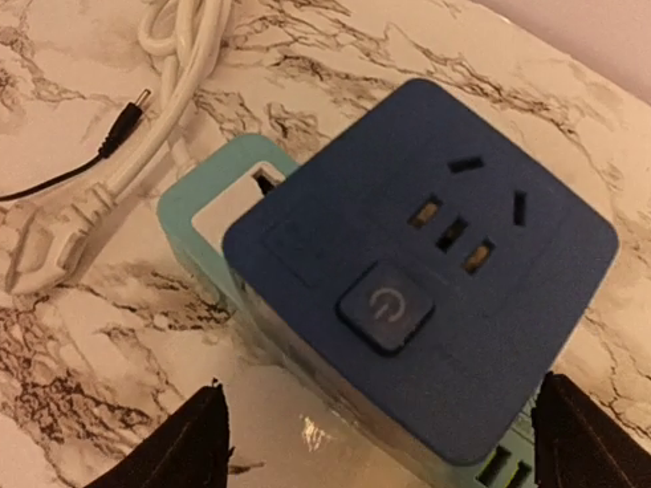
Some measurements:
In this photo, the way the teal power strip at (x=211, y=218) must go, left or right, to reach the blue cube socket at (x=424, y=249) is right.
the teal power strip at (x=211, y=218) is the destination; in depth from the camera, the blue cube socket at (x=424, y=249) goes farther
